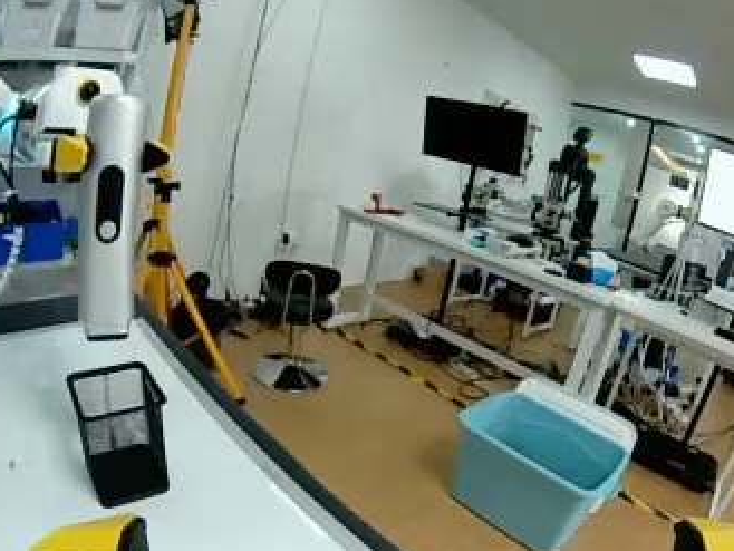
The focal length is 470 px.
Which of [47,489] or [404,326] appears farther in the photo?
[404,326]

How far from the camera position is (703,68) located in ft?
10.60

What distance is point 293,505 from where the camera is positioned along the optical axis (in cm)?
38.5

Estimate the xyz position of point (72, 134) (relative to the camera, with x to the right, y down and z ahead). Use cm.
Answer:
(-27.2, -13.5, 35.9)

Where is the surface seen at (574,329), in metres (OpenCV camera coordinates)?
(1.728, 0.426, 3.641)

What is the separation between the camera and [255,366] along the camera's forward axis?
223.8 cm

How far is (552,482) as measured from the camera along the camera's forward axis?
46.72 inches

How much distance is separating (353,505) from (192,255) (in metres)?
1.79

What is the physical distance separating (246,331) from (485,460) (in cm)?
165.0

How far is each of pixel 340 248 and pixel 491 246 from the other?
3.002ft

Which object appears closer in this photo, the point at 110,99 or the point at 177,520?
the point at 110,99

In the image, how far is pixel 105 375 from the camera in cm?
37.0

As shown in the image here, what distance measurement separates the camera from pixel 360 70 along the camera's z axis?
308.7 centimetres

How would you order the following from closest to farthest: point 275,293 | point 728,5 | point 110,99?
point 110,99, point 275,293, point 728,5

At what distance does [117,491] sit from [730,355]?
1.71 m

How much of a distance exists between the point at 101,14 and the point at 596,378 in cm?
254.2

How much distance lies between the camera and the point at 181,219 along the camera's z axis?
2528 millimetres

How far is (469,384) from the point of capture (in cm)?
238.5

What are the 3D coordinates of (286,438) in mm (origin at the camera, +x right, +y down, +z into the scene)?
(-321, 625, 1734)

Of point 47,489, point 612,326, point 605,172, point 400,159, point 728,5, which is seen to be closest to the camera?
point 47,489

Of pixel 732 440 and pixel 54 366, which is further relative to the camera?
pixel 732 440

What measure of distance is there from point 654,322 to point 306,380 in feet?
4.98

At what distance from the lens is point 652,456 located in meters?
1.76
